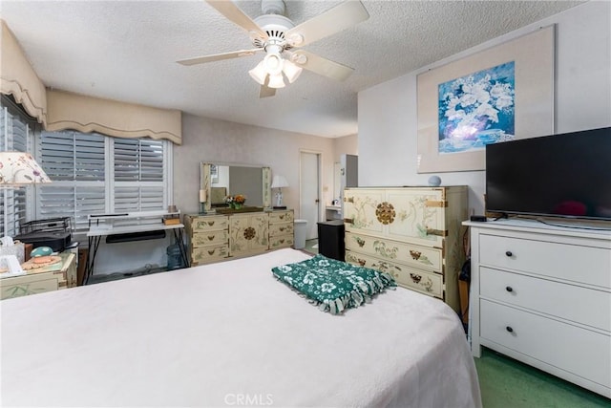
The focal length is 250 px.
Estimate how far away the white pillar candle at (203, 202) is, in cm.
418.9
